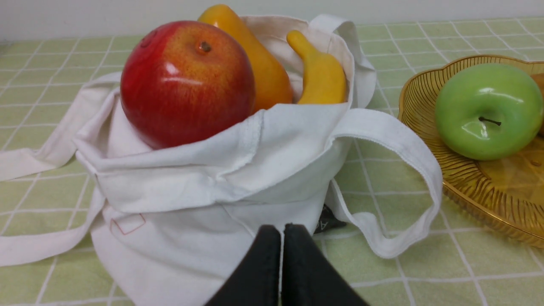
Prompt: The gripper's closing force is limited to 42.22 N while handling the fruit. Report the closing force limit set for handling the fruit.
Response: 42.22 N

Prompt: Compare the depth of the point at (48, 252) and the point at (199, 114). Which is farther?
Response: point at (48, 252)

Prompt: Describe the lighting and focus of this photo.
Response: The scene is evenly lit and the objects are mostly clear, with slight softness.

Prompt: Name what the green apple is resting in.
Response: A shiny amber bowl

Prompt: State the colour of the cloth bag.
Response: White

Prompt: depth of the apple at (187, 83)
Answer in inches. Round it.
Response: 8

